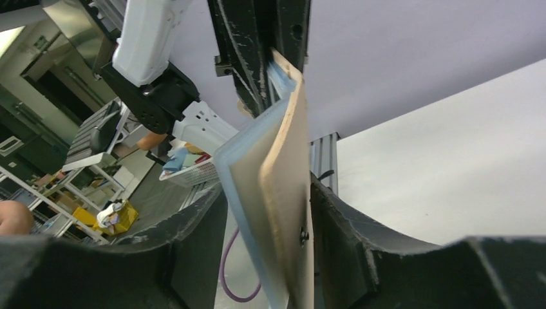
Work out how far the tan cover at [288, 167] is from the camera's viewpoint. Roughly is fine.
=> 0.09 m
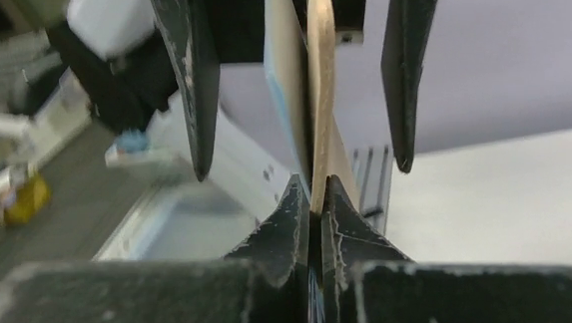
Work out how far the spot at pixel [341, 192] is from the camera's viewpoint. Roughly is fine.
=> 0.12 m
